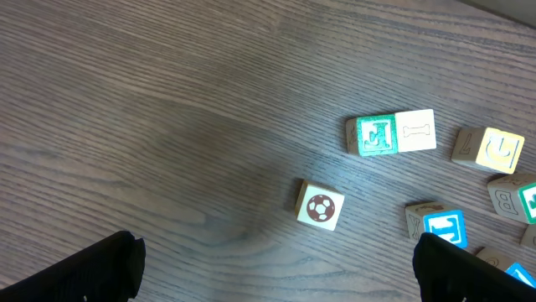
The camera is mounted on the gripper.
Prompt: distance gripper fingertips→the yellow cube at pixel (488, 147)?
Response: Roughly 208 millimetres

Prompt: How far forward is the green-faced cube at pixel (371, 130), measured from the fingertips along where the gripper points?
Response: Roughly 124 millimetres

Prompt: Tell me the sideways offset of the green-faced cube at pixel (371, 130) relative to the end effector.
Response: 80 millimetres right

Prompt: tcp to the ball-marked cube at pixel (319, 205) along the approach axis, how far
Response: Roughly 101 millimetres

Prompt: Is the ball-marked cube at pixel (319, 205) to your left, gripper-wise? True or false?
Response: False

